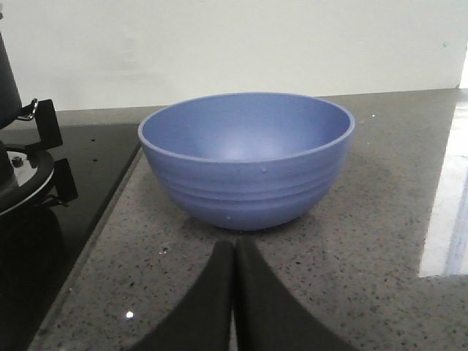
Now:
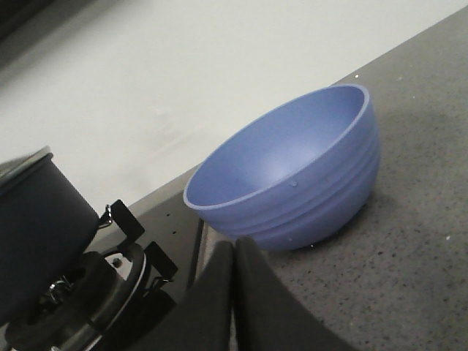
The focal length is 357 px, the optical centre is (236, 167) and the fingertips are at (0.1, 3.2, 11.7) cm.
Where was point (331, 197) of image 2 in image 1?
[286, 196]
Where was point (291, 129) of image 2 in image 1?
[262, 120]
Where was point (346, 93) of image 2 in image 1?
[331, 113]
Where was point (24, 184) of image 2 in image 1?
out of view
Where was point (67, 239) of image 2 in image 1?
out of view
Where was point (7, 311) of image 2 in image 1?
out of view
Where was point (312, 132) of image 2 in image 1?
[280, 133]
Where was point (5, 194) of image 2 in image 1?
out of view
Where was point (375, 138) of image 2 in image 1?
[340, 164]
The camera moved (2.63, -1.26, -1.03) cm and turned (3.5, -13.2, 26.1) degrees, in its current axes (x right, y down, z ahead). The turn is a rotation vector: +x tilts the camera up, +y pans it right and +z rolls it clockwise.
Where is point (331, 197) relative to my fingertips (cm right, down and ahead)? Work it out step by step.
Same point in image 1: (286, 196)
Lens distortion: small
Without the rotation = (286, 196) rotated by (-3.5, 13.2, -26.1) degrees = (385, 174)
Disparity in x = 385 - 331 = 54 px
Pixels from centre = 385 - 236 = 149 px
Depth = (focal length * move right - pixels from centre * move ahead) / disparity = (357 * 2.63 - 149 * (-1.03)) / 54 = (938.91 - (-153.47)) / 54 = 1092.38 / 54 = 20.2 cm
Right of the camera = (x - centre x) * depth / focal length = (331 - 236) * 20.2 / 357 = 5.4 cm
Down from the camera = (y - centre y) * depth / focal length = (197 - 167) * 20.2 / 357 = 1.7 cm
Offset = (right, down, depth) - fingertips = (5.4, 1.7, 20.2) - (0.1, 3.2, 11.7) = (5.3, -1.5, 8.5) cm
Is that point where the fingertips would close? no
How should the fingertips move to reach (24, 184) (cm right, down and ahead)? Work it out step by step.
Same point in image 1: out of view, so can't triangulate
Depth ~ 29.4 cm
Right of the camera ~ -17.3 cm
Down from the camera ~ 1.4 cm
Offset = (right, down, depth) - fingertips = (-17.3, 1.4, 29.4) - (0.1, 3.2, 11.7) = (-17.4, -1.8, 17.7) cm
Is that point where the fingertips would close? no
